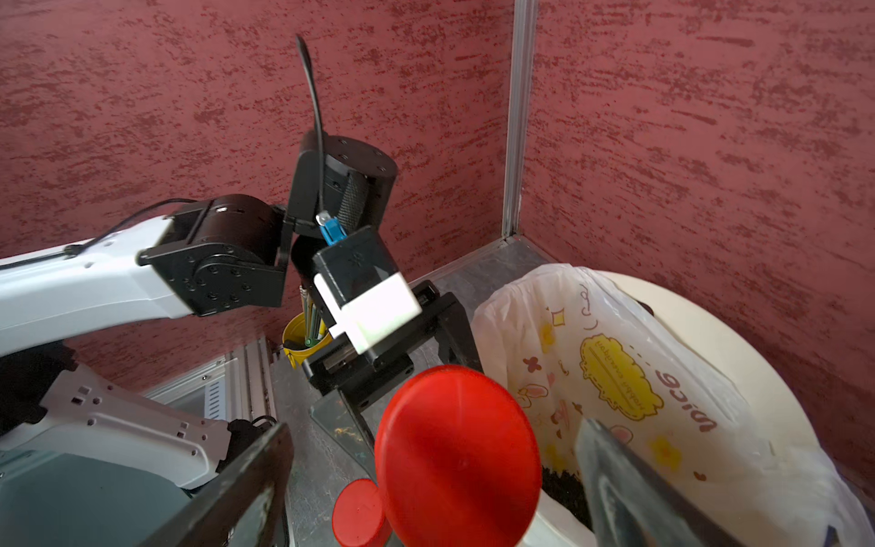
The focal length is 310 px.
Distance from the jaw tips to the red lid at (457, 447) along the approach axis? Answer in mm.
11 millimetres.
Distance from the jaw tips to the bag at (584, 358) along the approach axis?
Options: 238 millimetres | 456 millimetres | 873 millimetres
238 millimetres
Does reaching the bag at (584, 358) mean moving the hand left or right?
Options: left | right
right
